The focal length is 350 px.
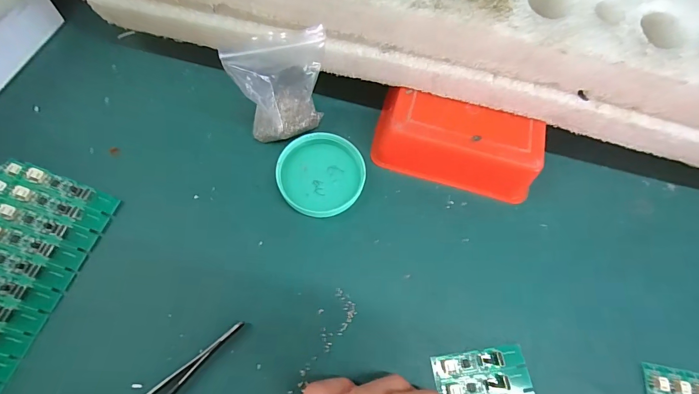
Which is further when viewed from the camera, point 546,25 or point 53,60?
point 53,60

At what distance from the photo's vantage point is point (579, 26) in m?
0.208

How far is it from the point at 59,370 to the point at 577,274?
373mm

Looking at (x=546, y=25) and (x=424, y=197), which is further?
(x=424, y=197)

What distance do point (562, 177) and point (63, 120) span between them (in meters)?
0.407

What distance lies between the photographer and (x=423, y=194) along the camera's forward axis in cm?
27.7

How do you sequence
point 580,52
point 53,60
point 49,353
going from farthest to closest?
point 53,60 > point 49,353 > point 580,52

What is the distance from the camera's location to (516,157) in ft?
0.814

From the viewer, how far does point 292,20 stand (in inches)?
9.46

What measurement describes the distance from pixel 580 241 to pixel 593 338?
2.74 inches

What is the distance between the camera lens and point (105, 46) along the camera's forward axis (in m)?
0.312

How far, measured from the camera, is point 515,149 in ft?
0.822

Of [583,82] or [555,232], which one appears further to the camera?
[555,232]

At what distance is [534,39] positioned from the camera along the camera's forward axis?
20.6 centimetres

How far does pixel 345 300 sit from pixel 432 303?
62 mm

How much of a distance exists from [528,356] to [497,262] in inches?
2.55

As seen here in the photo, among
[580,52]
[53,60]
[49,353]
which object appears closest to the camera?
[580,52]

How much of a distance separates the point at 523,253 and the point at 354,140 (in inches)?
6.28

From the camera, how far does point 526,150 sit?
25.1 cm

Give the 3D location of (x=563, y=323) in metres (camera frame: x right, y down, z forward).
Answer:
(0.152, 0.090, 0.249)

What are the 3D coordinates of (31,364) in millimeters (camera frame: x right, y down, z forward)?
(-201, 106, 221)

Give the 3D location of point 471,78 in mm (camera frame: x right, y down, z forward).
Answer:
(83, -81, 239)

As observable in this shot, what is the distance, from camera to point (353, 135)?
297mm
